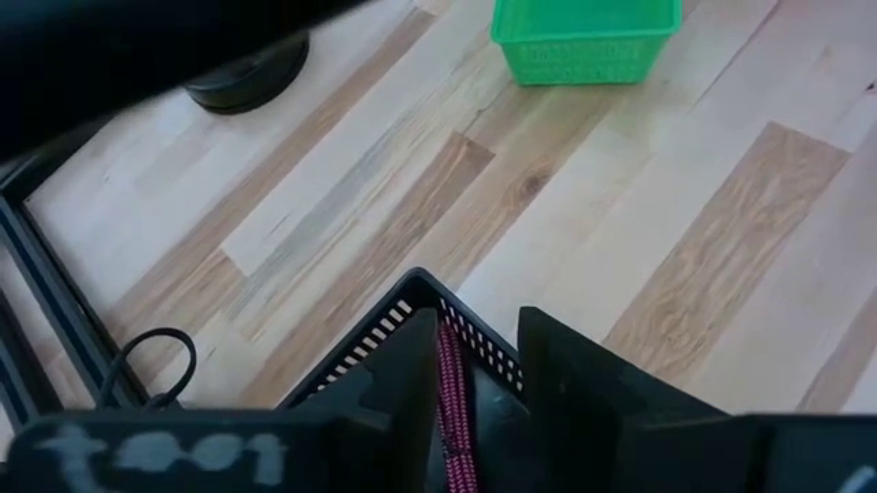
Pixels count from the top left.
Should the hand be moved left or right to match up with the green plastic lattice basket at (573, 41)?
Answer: right
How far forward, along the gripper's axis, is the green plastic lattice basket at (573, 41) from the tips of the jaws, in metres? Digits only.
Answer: 0.209
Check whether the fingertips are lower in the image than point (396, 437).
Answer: no
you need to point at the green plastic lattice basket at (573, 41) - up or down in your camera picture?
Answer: up
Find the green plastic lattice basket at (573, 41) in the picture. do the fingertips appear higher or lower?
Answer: lower
